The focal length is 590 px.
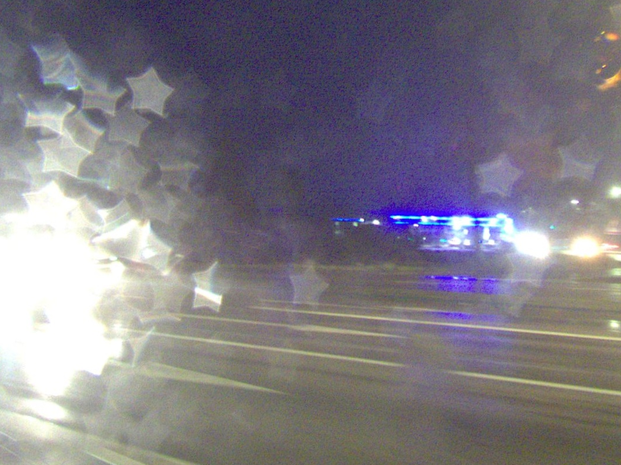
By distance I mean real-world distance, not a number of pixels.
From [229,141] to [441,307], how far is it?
1488 inches

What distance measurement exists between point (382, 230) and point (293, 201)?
11.2 meters

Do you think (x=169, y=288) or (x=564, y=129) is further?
(x=564, y=129)

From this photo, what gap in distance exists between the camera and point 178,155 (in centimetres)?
5115

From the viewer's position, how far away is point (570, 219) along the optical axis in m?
37.6

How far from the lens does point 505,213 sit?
3444cm

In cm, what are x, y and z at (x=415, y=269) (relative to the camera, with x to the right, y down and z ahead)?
(535, 183, 2958)

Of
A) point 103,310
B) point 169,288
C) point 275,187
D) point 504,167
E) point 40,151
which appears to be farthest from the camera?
point 275,187

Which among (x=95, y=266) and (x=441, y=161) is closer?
(x=95, y=266)

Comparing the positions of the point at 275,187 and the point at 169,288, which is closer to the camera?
the point at 169,288

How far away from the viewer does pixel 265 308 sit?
454 inches

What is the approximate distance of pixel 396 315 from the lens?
10539mm

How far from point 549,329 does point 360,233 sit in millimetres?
24723

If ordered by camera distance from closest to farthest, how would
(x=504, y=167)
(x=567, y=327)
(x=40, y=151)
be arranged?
(x=567, y=327) → (x=40, y=151) → (x=504, y=167)

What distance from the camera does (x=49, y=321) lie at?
11388mm

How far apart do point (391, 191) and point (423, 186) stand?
12.4ft

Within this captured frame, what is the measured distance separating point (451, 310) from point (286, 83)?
33.4 ft

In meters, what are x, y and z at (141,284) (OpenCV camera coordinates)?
(-5.12, 1.54, 18.01)

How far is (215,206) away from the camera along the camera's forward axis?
155 ft

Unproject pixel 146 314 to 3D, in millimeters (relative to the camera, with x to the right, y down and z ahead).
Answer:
(-2887, 1405, 10503)

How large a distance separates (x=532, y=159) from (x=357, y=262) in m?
15.6

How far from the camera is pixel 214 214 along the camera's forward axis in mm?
46642

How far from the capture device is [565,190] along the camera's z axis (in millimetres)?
38138
